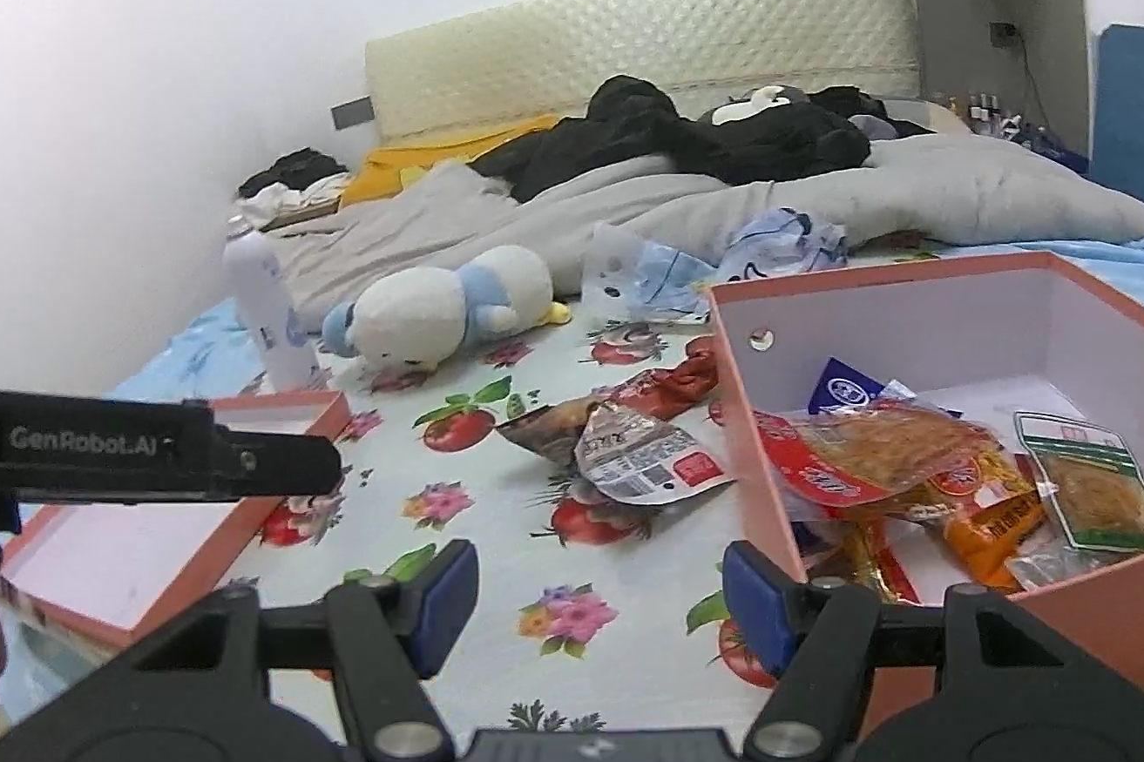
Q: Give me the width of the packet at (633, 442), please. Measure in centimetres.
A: roughly 9.9 centimetres
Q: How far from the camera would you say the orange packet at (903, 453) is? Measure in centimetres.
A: roughly 36.1 centimetres
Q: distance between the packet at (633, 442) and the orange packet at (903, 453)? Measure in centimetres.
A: roughly 18.9 centimetres
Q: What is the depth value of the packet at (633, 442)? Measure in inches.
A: roughly 18.2 inches
